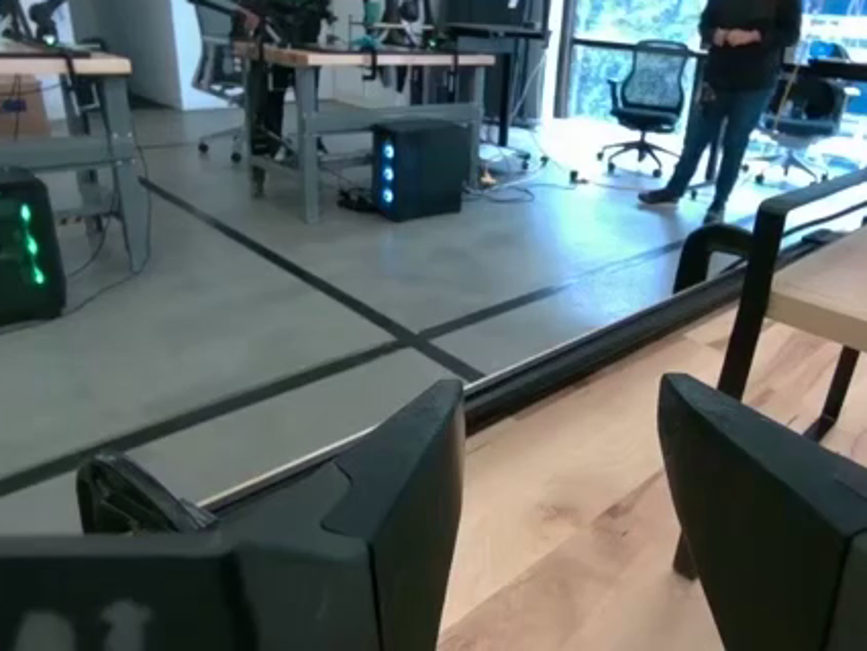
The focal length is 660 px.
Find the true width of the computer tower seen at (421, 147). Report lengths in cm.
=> About 50.0 centimeters.
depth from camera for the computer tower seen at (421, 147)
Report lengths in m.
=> About 3.356 meters.
